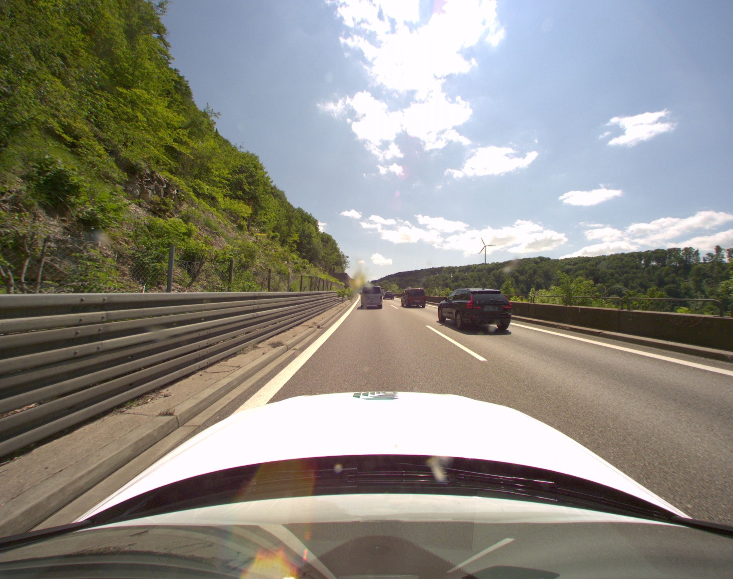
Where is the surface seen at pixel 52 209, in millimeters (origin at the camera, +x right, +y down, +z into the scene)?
(-6096, -1486, 5240)

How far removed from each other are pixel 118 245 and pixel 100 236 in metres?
0.37

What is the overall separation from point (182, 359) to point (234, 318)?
156cm

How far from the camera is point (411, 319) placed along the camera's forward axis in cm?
1426

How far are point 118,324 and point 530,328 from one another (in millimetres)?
11911

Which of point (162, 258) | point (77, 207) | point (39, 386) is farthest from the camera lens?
point (162, 258)

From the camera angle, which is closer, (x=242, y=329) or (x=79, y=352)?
(x=79, y=352)

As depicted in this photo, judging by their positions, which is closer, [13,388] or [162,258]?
[13,388]

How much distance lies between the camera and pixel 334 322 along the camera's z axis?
43.1 feet

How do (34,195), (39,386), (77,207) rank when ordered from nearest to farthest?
1. (39,386)
2. (34,195)
3. (77,207)

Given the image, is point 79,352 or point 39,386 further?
point 79,352

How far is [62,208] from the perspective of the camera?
5362 mm

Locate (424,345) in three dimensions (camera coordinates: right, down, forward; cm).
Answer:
(143, 155, 745)

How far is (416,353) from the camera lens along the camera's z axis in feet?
21.5

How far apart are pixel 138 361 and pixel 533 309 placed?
1485 centimetres

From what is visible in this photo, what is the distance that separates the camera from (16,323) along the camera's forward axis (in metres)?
2.23

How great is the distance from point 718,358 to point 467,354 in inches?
201

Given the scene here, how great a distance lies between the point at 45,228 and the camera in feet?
16.1

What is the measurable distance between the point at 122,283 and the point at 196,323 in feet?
5.60

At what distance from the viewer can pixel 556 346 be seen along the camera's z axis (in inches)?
288

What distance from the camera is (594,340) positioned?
802cm

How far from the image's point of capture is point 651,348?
687 centimetres

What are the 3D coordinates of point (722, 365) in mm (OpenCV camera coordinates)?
(6752, 1485, 5279)
